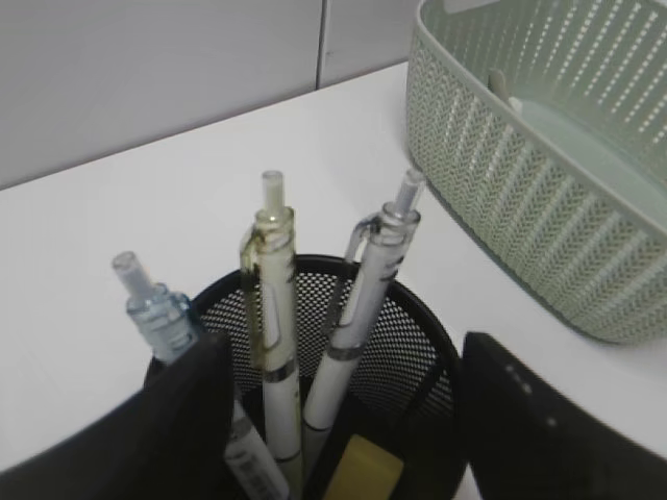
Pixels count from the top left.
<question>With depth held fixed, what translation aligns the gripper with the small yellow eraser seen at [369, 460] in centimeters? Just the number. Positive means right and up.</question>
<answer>0.9, -6.2</answer>
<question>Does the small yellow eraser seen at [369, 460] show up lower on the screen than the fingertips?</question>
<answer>yes</answer>
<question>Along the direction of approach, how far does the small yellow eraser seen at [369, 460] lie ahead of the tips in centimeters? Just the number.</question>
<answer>3.9</answer>
